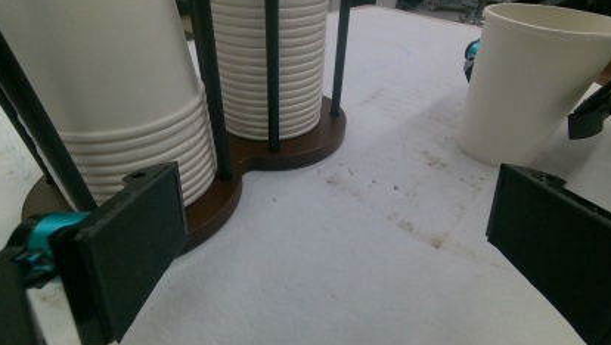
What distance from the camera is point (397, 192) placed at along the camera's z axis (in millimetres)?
193

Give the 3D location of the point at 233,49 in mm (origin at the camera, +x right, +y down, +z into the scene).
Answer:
(-39, -68, 176)

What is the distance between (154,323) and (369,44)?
40.2 centimetres

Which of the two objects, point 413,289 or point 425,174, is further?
point 425,174

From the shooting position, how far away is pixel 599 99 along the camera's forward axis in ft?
0.620

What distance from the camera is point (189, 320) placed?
0.126 metres

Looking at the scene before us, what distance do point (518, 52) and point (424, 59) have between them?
0.228 m

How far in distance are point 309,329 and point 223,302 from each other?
1.45 inches

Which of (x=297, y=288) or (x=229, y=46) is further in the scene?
(x=229, y=46)

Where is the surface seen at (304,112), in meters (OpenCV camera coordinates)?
(0.000, -0.039, 0.210)

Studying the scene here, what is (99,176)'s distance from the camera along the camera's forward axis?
13.0cm

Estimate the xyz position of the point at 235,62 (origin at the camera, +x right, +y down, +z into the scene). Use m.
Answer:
(-0.040, -0.062, 0.181)

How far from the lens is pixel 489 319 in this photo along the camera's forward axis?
0.132 metres

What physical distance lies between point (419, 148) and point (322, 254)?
0.401 ft

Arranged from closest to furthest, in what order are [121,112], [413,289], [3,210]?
[121,112], [413,289], [3,210]

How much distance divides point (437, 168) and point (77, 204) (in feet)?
0.650

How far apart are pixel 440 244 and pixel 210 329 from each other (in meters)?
0.115

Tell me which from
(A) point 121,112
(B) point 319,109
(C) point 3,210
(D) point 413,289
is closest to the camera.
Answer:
(A) point 121,112

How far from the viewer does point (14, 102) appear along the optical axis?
3.72 inches

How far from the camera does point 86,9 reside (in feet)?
0.333

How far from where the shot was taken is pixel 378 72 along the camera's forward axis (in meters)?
0.345

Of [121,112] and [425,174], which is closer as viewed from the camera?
[121,112]

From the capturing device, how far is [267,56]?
16.3 centimetres
